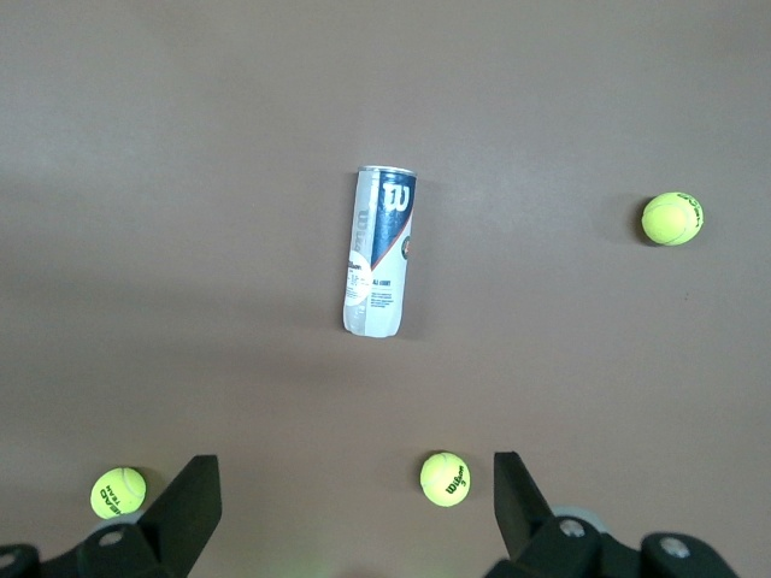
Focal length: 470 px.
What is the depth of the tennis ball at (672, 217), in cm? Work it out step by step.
Physical span ≈ 6.4 cm
Opposite edges: (672, 193), (672, 245)
Apparent span = 245 - 193 = 52 px
Distance = focal length × physical span / apparent span = 470 × 6.4 / 52 = 57.8 cm
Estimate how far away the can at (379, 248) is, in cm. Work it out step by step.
Physical span ≈ 20.8 cm
Opposite edges: (370, 336), (388, 166)
Apparent span = √((388 - 370)² + (336 - 166)²) = 171 px
Distance = focal length × physical span / apparent span = 470 × 20.8 / 171 = 57.2 cm
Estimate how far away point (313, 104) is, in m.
0.614
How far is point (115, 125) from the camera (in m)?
0.625
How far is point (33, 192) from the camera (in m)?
0.639
